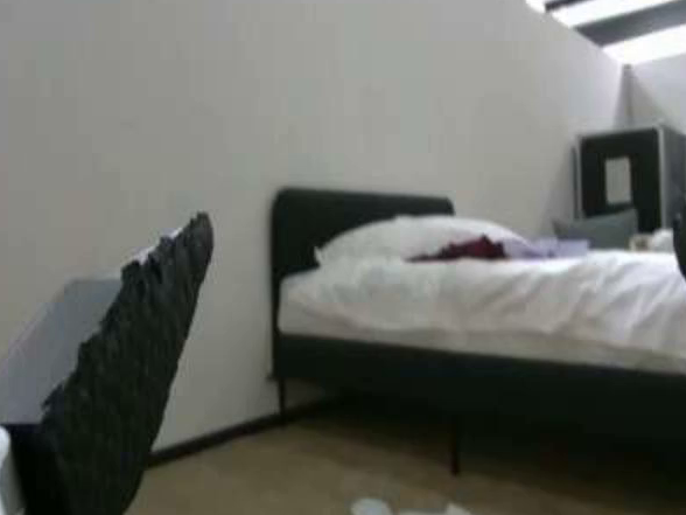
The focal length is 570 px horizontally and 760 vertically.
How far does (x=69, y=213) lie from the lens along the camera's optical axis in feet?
6.767

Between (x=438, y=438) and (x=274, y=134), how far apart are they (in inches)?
49.39

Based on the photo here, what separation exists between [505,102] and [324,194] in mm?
1931

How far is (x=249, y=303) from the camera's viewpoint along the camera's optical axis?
2.568 meters

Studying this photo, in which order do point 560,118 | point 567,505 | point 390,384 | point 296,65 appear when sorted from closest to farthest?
point 567,505
point 390,384
point 296,65
point 560,118

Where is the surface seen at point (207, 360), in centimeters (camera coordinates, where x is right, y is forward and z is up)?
(-55.3, 242.4, -31.7)

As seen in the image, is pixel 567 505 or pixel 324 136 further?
pixel 324 136

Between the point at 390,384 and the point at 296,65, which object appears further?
the point at 296,65

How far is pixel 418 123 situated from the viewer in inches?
132.15

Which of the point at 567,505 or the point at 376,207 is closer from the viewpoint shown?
the point at 567,505

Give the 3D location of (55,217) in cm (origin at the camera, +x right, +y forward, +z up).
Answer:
(-97.1, 203.3, 10.4)

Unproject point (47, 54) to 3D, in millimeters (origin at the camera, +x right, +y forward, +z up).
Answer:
(-998, 2019, 520)

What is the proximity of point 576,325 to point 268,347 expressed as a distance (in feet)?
4.841

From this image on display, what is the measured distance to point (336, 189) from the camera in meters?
2.906

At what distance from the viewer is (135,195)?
7.287 ft

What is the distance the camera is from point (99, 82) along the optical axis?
2138 mm

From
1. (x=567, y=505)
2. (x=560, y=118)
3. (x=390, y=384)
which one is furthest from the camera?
(x=560, y=118)

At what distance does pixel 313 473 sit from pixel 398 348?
17.70 inches

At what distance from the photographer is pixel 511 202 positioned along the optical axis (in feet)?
13.443

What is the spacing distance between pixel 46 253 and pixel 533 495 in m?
1.708

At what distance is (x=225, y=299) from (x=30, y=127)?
2.856ft

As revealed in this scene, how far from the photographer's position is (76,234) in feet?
6.823

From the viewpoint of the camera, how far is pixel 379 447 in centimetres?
225.0
